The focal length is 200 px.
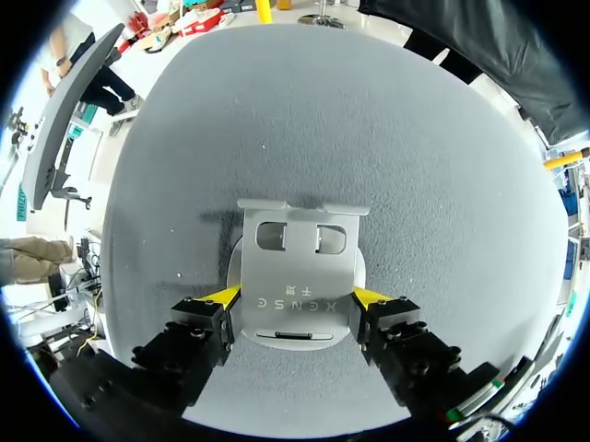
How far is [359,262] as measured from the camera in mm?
108

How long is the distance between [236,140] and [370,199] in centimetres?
9.3

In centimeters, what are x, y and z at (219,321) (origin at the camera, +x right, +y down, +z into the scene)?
(-3.2, 4.5, 6.9)

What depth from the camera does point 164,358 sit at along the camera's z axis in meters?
0.041

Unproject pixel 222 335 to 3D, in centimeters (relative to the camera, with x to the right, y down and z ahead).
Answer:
(-3.3, 5.3, 7.0)

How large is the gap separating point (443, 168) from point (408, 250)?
0.071 metres

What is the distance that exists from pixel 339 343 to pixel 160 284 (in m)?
0.132

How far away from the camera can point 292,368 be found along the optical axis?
4.17 inches

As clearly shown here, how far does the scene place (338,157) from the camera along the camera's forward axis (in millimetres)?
115

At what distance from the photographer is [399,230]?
112 millimetres

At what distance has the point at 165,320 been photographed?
107 millimetres

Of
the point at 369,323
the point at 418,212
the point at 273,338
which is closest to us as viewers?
the point at 369,323

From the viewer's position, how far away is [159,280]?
0.110 m

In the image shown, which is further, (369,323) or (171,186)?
(171,186)

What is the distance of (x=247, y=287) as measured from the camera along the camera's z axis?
0.093 meters

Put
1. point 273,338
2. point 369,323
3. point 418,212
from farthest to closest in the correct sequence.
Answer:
point 418,212 → point 273,338 → point 369,323

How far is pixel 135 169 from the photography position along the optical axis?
116mm

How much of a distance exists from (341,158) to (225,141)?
76 millimetres

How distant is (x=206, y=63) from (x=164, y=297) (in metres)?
0.200

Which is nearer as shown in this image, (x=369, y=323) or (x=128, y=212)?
(x=369, y=323)

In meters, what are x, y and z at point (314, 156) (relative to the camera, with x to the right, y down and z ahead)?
(0.011, -0.037, 0.116)

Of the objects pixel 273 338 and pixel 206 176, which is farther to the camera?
pixel 206 176

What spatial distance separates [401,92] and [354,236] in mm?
128
